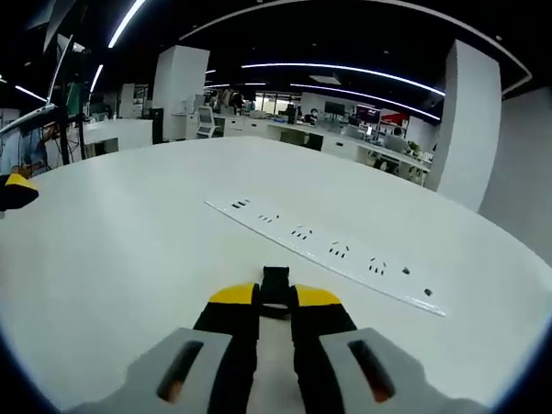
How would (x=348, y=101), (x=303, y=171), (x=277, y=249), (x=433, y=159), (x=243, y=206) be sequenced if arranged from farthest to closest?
(x=348, y=101)
(x=433, y=159)
(x=303, y=171)
(x=243, y=206)
(x=277, y=249)

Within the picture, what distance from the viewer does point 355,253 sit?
0.174 m

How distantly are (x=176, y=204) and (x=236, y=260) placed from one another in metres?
0.115

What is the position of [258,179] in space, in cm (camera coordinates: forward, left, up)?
(31.9, 2.9, 4.6)

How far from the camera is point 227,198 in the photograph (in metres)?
0.241

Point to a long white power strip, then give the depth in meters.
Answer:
(326, 253), 0.171 meters

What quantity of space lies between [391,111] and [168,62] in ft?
18.548

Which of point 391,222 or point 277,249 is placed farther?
point 391,222

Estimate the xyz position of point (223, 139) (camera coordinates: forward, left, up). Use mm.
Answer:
(666, 194, 251)

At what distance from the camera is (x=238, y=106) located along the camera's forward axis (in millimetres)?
4182

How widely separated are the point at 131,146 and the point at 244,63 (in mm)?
4376

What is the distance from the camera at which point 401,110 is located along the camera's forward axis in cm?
385.3

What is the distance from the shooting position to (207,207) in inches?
8.46

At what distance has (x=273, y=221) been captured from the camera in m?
0.208

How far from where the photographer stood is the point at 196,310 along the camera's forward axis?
0.102m

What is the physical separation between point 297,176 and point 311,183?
0.119 ft

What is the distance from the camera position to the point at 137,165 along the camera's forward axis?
0.313m

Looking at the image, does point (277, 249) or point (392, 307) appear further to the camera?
point (277, 249)
